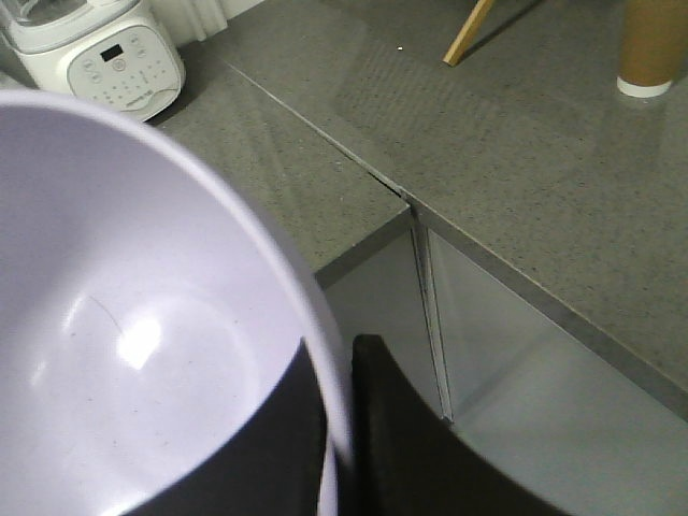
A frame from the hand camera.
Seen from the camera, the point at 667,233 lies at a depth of 20.4 inches.
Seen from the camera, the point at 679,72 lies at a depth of 26.0 inches.
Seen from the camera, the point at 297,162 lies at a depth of 28.1 inches.
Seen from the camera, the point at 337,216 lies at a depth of 24.9 inches.
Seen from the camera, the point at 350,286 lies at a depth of 26.3 inches.
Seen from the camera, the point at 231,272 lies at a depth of 5.8 inches.
